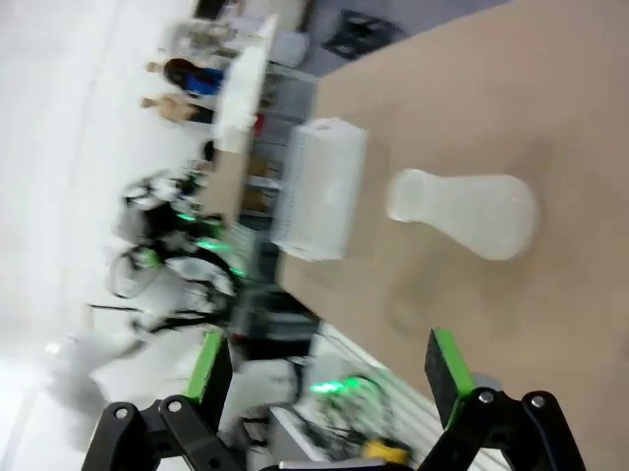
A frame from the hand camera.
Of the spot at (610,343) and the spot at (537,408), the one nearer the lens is the spot at (537,408).
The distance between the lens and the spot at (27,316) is 133 inches.
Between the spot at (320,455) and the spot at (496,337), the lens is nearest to the spot at (496,337).
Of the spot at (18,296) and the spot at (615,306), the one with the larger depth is the spot at (18,296).
